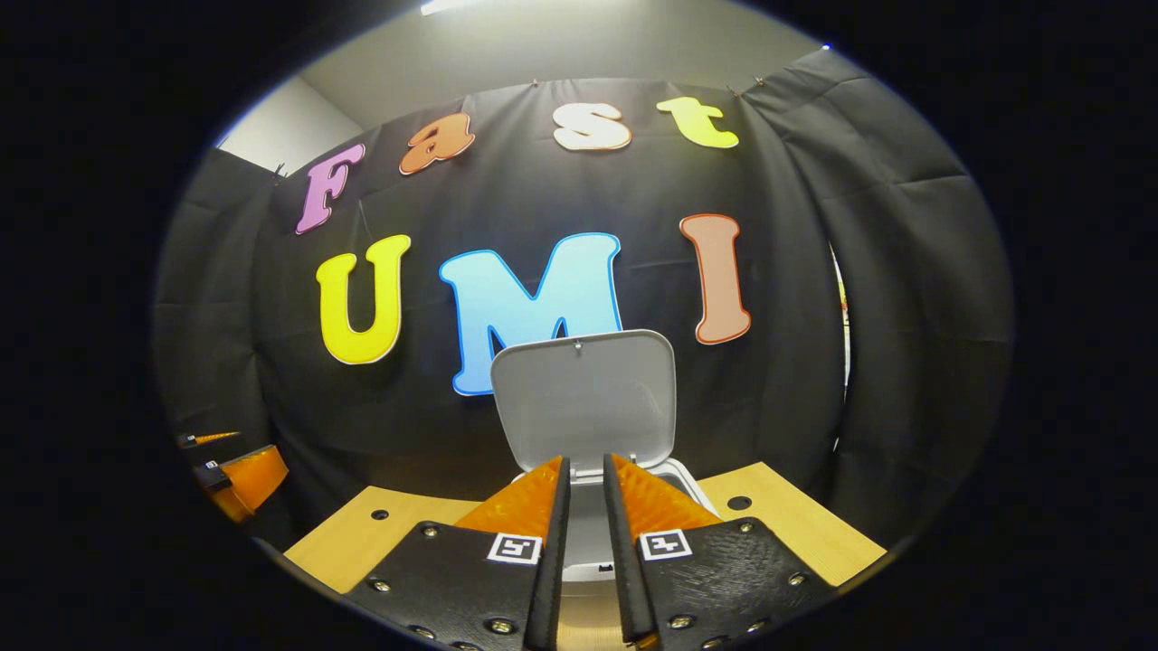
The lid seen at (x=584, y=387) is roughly 0.184 m across.
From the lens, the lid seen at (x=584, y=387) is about 0.283 m away.
